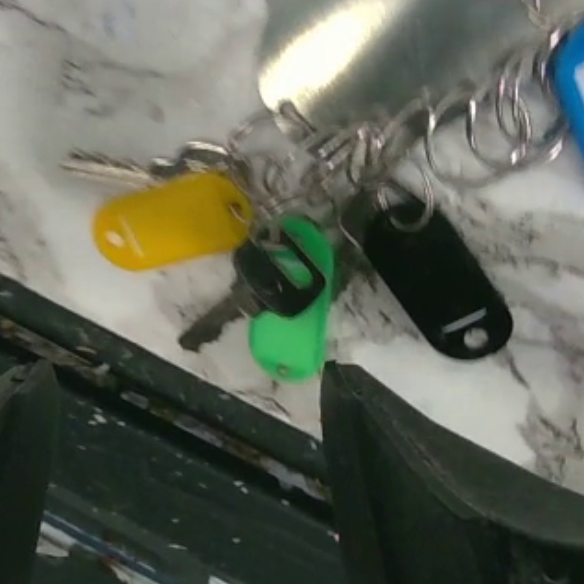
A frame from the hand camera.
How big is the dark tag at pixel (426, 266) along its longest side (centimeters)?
4.6 cm

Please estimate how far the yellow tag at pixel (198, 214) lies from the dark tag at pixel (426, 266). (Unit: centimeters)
6.0 cm

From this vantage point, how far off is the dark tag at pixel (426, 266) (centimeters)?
17.9 cm

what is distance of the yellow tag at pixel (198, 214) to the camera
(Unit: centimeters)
19.1 cm

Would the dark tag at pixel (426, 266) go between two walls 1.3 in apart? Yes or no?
yes

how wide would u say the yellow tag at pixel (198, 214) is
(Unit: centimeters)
2.2 cm

